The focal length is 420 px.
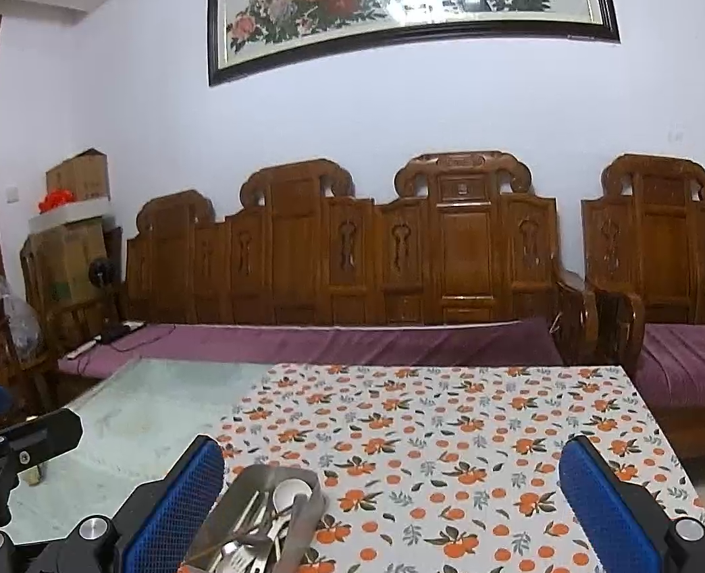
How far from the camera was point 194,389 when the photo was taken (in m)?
0.951

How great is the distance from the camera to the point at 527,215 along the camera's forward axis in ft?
4.724

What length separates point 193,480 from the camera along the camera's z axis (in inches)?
3.72

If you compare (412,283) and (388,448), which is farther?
(412,283)

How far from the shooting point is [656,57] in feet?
3.783

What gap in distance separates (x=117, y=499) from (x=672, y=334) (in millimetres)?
1619

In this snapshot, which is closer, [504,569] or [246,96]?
[504,569]

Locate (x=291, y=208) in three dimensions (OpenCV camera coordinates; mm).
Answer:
(-262, -331, 1743)

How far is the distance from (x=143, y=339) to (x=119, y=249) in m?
0.716

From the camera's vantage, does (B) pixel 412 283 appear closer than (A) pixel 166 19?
Yes

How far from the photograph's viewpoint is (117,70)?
1.948m

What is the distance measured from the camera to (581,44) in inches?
49.48

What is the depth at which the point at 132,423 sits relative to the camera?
0.801 meters

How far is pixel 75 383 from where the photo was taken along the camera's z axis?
1.478 metres

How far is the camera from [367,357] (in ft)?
4.249

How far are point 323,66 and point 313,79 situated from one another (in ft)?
0.233

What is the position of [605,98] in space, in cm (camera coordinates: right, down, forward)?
(95.0, -76.3, 127.8)

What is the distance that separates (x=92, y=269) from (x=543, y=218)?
204.3 centimetres

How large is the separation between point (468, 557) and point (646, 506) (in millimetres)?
432

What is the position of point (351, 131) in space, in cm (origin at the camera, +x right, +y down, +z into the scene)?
(-1.3, -64.1, 163.5)

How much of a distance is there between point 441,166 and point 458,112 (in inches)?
9.22

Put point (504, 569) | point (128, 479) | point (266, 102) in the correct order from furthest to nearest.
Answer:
point (266, 102), point (128, 479), point (504, 569)

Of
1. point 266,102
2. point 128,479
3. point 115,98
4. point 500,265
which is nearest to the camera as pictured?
point 128,479
